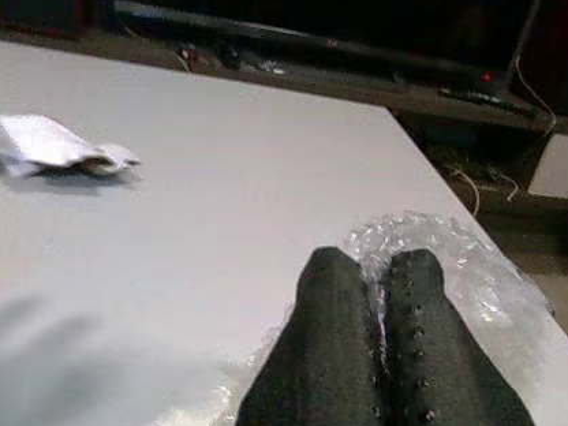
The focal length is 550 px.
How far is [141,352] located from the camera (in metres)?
0.28

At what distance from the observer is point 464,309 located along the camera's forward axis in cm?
11.2

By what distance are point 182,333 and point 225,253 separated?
92 mm

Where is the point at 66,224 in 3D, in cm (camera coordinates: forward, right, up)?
(38.5, -14.6, -0.8)

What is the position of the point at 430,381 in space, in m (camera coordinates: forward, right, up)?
(0.063, 0.017, -0.020)

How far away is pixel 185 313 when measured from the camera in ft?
1.05

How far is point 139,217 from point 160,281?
0.267 feet

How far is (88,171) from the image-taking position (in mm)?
461

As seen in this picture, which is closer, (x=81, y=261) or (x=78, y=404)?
(x=78, y=404)

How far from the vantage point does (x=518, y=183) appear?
62.40 inches

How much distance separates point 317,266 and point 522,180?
163.7 cm

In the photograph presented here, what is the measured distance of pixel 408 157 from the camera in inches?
25.88

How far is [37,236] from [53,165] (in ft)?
0.28

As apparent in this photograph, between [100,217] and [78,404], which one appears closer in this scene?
[78,404]

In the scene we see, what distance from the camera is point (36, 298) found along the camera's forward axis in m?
0.31

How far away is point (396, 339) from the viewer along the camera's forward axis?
2.88 inches

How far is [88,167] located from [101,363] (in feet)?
0.72

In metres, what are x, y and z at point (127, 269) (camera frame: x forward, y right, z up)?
(0.349, -0.096, -0.035)

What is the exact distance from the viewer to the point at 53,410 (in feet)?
0.81

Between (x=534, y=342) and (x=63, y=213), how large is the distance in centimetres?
35.2
